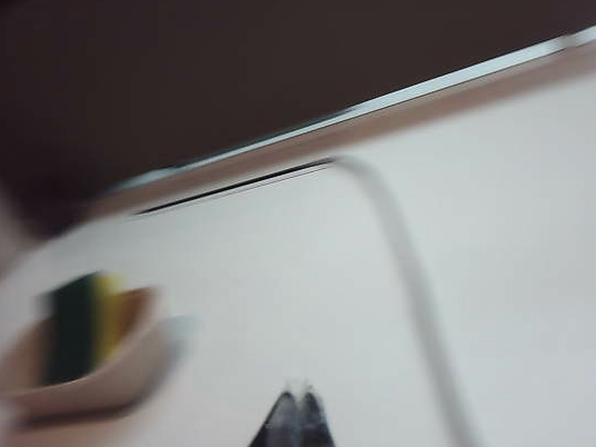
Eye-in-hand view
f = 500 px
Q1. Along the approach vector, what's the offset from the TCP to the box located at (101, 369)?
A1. approx. 19.1cm

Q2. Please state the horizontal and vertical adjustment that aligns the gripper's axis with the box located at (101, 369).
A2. 17.2cm left and 21.8cm down

